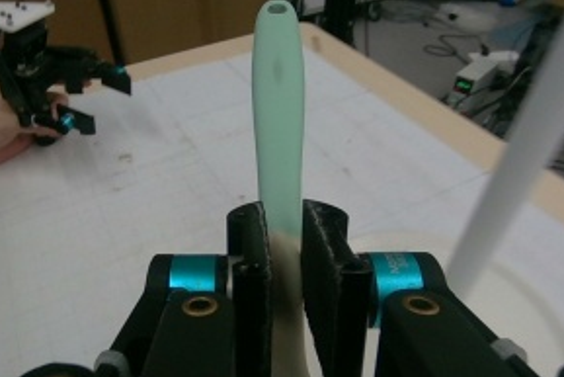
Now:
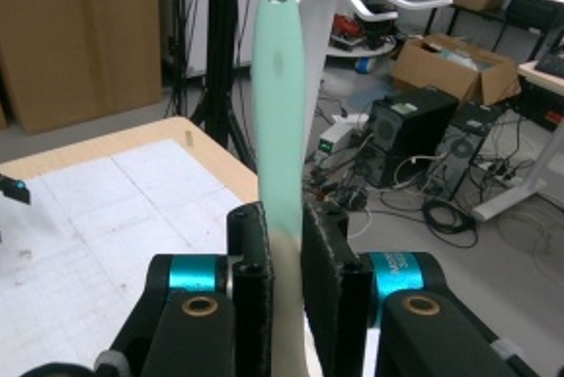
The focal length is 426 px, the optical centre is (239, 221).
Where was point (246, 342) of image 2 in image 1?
on the gripper
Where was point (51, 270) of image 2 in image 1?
[155, 176]
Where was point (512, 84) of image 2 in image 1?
out of view
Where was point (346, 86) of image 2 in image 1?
[487, 21]
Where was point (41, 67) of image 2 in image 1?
[150, 5]
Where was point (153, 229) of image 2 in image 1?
hidden
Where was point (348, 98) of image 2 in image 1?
[489, 34]
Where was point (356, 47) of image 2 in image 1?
out of view
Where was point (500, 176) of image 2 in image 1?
out of view
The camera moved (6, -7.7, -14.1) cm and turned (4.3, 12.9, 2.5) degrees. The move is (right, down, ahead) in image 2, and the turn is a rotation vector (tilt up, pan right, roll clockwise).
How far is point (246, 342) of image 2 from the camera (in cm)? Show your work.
Match in image 1: it moves with the camera, so can't triangulate
Estimated depth ≈ 7.7 cm
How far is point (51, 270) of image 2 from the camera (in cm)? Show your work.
Match in image 1: (155, 176)
Lens distortion: small
Corrected for the turn = (155, 176) rotated by (-4.3, -12.9, -2.5) degrees = (48, 212)
Disparity in y = 212 − 270 = -58 px
Pixels from centre = 212 − 221 = -9 px
Depth = (focal length × move down − pixels from centre × move ahead) ÷ disparity = (426 × (-7.7) − (-9) × (-14.1)) ÷ (-58) = (-3280.2 − 126.9) ÷ (-58) = -3407.1 ÷ (-58) = 58.7 cm
